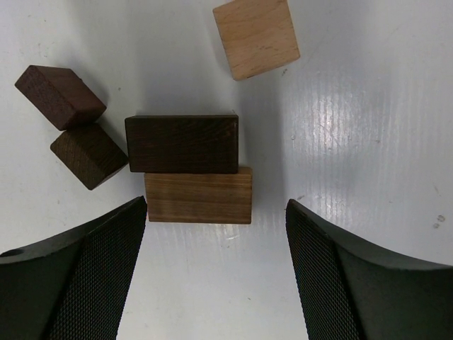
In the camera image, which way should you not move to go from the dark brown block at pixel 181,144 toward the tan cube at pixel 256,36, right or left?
left
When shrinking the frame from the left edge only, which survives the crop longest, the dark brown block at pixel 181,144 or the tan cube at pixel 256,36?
the tan cube
